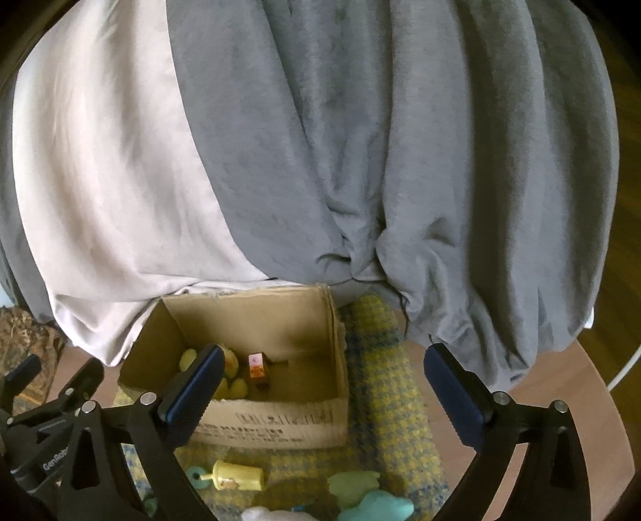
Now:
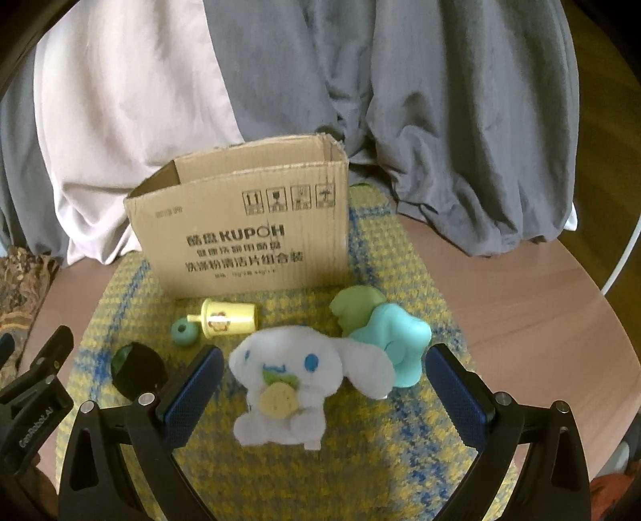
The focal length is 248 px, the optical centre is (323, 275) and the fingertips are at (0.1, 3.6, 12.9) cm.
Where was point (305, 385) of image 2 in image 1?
out of view
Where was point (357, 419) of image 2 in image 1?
out of view
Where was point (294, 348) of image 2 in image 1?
out of view
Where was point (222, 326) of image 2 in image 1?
[233, 486]
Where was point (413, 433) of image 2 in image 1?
out of view
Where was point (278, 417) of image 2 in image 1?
out of view
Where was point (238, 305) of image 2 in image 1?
[245, 469]
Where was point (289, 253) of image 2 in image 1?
[289, 438]
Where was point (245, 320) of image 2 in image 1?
[252, 482]
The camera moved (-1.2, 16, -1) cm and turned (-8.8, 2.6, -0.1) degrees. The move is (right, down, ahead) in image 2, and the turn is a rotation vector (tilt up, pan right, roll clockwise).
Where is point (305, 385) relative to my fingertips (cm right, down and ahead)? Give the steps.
In image 1: out of view, so can't triangulate
Depth ≈ 14.9 cm
Right of the camera ≈ -1.1 cm
Down from the camera ≈ 7.1 cm
Offset = (right, down, depth) - fingertips = (-1.1, 7.1, 14.9) - (0.1, 3.6, 12.9) = (-1.2, 3.5, 2.0) cm
Would closing now pinch that exact spot? no
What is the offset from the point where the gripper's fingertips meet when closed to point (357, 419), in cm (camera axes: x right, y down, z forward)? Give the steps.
In image 1: out of view, so can't triangulate
Depth ≈ 18.4 cm
Right of the camera ≈ 2.9 cm
Down from the camera ≈ 12.2 cm
Offset = (right, down, depth) - fingertips = (2.9, 12.2, 18.4) - (0.1, 3.6, 12.9) = (2.8, 8.6, 5.5) cm
Would closing now pinch that exact spot? no
